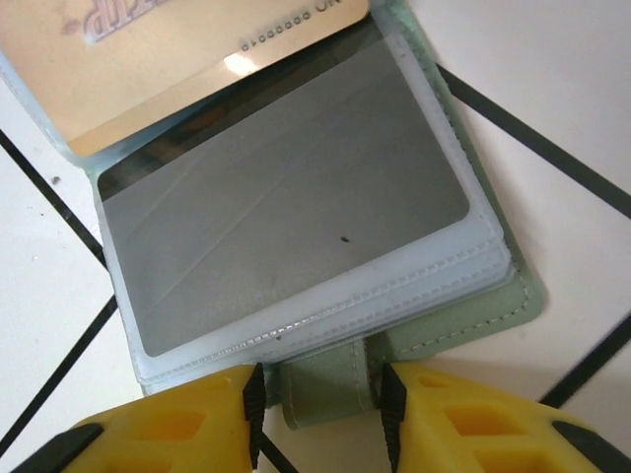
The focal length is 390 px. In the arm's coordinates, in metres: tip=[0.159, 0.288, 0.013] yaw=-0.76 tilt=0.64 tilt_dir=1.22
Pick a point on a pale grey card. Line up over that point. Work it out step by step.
Pale grey card: at (287, 217)
Going straight down, the gripper lands at: (323, 384)
Offset right in the picture ≈ -0.006 m
Offset up in the picture ≈ 0.040 m
Picture right, in the arm's axes = (cos(yaw), sin(yaw)) = (cos(-0.76), sin(-0.76)) = (0.725, -0.689)
Picture up, in the arm's axes = (-sin(yaw), cos(yaw)) = (0.689, 0.725)
Move = offset right × picture right + offset up × picture up = -0.006 × (0.725, -0.689) + 0.040 × (0.689, 0.725) = (0.023, 0.033) m
Target = tip + move = (0.159, 0.288) + (0.023, 0.033) = (0.182, 0.321) m
Length of the move = √(0.023² + 0.033²) = 0.040 m
Already lined up (within 0.02 m)? 0.040 ≥ 0.02, so no
